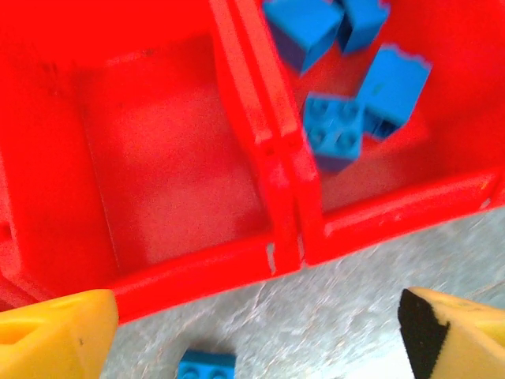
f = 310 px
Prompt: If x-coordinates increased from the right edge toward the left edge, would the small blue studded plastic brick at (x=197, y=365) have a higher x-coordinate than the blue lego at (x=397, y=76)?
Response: Yes

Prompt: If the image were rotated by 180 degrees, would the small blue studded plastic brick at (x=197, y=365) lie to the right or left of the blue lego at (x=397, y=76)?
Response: Right

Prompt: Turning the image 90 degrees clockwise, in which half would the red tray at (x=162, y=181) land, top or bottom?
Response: Top

